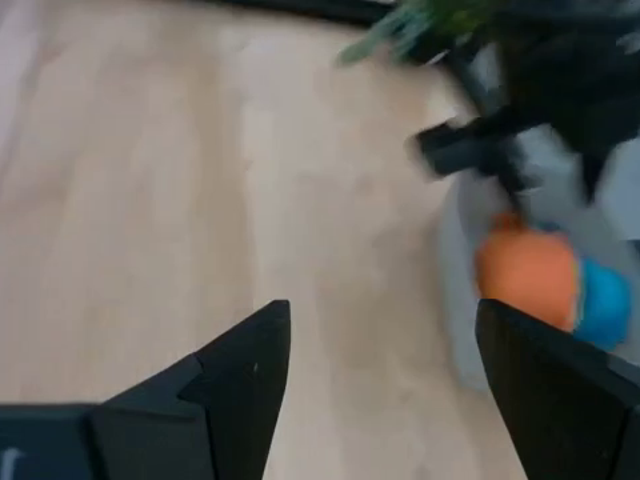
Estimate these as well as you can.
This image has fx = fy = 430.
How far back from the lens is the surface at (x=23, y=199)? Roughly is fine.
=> 13 inches, roughly.
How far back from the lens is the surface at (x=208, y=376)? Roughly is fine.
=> 3 inches, roughly.
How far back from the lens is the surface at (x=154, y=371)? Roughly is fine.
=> 11 inches, roughly.
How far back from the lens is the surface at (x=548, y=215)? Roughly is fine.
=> 17 inches, roughly.
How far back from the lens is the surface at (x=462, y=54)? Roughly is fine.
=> 23 inches, roughly.
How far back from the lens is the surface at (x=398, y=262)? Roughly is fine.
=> 15 inches, roughly.
